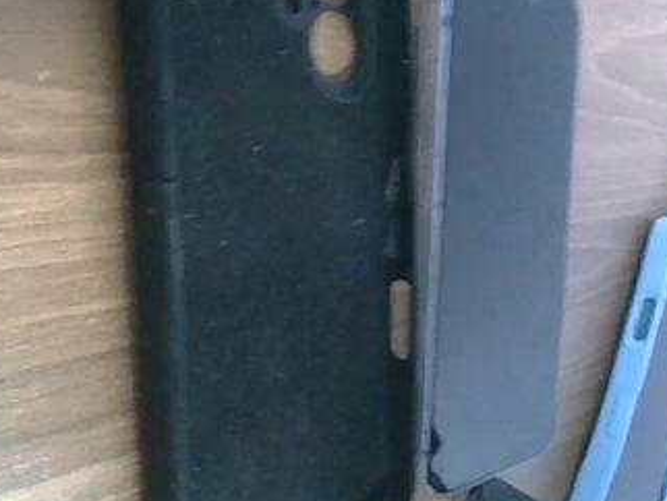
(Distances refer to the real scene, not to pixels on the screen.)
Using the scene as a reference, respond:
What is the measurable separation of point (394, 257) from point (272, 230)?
0.042m

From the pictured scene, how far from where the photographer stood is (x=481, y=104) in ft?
0.724

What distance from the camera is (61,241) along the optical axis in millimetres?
136

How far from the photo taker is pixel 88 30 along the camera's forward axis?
137mm

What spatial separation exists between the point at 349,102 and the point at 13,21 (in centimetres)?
7.8

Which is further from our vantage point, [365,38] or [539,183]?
[539,183]

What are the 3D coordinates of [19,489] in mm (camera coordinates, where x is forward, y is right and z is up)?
(133, -53, -40)

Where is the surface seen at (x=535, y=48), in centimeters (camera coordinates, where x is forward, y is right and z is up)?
(24.2, 5.9, 5.9)

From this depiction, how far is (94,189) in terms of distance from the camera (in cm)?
14.0

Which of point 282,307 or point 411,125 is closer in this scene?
point 282,307

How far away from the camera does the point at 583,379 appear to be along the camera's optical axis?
307 millimetres

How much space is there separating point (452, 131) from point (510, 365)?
0.252ft

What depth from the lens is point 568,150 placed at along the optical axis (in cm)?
26.4

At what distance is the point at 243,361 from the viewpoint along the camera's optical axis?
0.537ft

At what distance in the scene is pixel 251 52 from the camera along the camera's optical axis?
15.9 centimetres

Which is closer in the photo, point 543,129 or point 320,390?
point 320,390

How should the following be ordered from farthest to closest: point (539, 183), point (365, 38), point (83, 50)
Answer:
point (539, 183) → point (365, 38) → point (83, 50)

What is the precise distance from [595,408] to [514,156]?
129 mm

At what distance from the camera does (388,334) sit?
0.200 m

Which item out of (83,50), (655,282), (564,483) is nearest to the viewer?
(83,50)

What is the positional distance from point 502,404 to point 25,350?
153 mm

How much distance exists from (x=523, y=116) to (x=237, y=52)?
0.111m

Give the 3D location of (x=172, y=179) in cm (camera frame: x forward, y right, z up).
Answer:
(14.2, -2.8, 1.3)
